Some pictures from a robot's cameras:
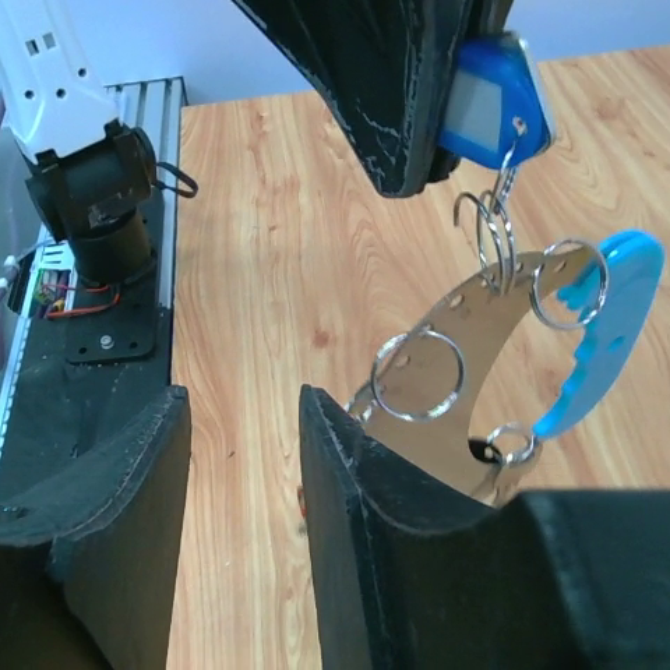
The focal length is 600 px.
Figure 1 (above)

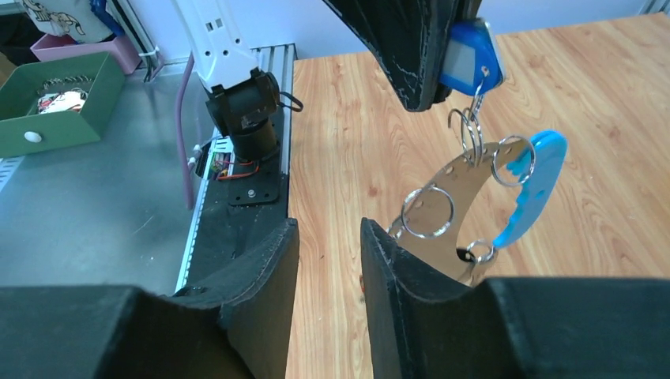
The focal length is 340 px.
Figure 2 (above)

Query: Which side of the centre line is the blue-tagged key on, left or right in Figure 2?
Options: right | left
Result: right
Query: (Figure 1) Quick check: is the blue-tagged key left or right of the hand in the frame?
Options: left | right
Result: right
